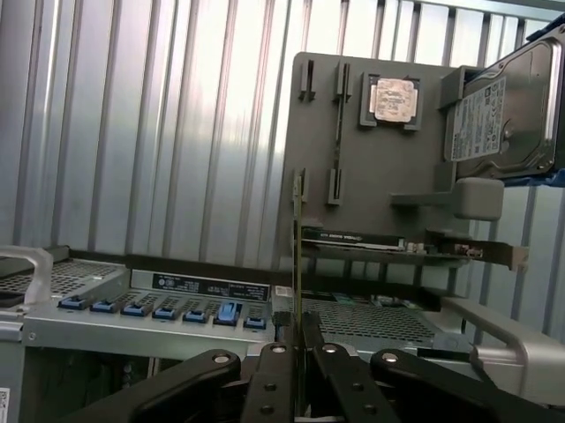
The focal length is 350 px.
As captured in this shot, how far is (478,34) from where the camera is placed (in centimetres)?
37.9

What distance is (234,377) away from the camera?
0.321ft

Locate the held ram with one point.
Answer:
(297, 256)

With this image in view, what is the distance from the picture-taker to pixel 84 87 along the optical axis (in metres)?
0.36

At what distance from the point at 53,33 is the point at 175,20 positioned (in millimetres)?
128

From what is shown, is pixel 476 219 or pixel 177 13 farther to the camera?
pixel 177 13

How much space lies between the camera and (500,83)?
0.920ft

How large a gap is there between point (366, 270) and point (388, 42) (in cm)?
25.0

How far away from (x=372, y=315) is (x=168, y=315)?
0.549 feet

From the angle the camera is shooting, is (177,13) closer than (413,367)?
No

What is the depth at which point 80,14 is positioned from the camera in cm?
36.2

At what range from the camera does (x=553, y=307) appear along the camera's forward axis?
39.5 cm

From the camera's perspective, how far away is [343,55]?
37.3 centimetres

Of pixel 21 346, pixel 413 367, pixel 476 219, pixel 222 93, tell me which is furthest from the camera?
pixel 222 93

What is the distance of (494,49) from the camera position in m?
0.38

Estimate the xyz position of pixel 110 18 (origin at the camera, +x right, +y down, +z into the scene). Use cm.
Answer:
(-18.0, -20.9, 36.3)

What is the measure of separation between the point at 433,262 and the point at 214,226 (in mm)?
240

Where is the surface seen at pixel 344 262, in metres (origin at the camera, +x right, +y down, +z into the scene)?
(0.069, 0.051, 0.381)
